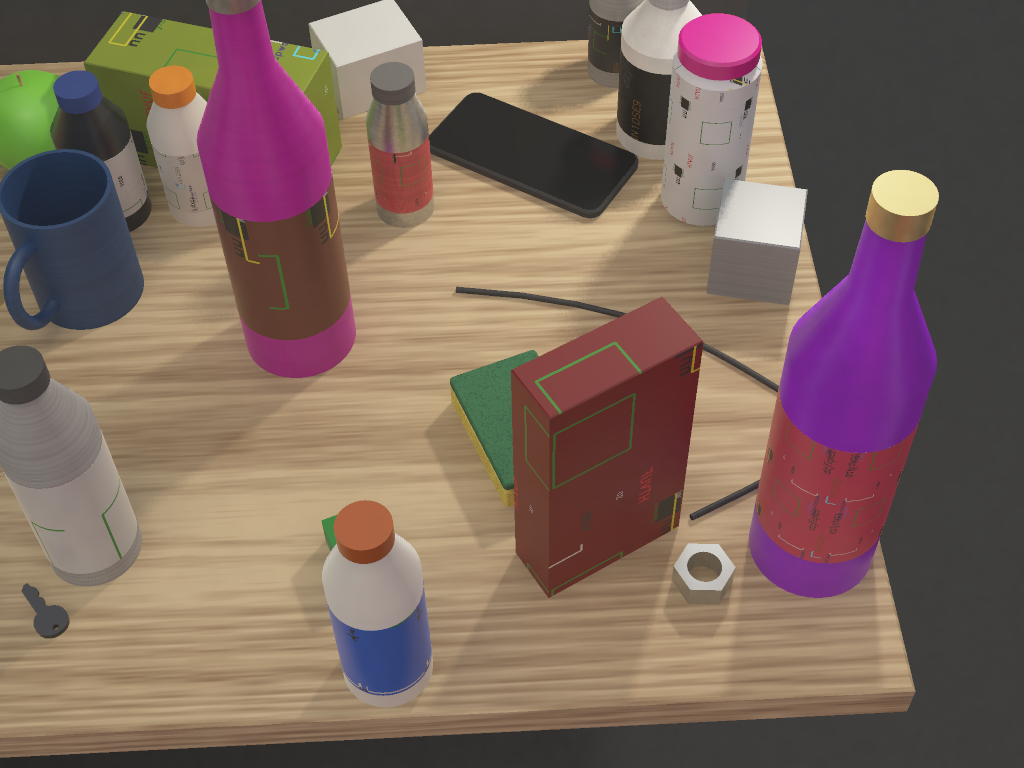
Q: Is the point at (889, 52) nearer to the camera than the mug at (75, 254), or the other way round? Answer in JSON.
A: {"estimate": "mug at (75, 254)"}
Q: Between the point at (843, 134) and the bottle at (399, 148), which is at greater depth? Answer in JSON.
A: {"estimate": "point at (843, 134)"}
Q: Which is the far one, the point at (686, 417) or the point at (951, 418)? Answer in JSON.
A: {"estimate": "point at (951, 418)"}
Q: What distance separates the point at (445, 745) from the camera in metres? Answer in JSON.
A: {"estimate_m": 1.78}
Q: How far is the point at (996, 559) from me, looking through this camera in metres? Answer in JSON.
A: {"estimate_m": 1.92}
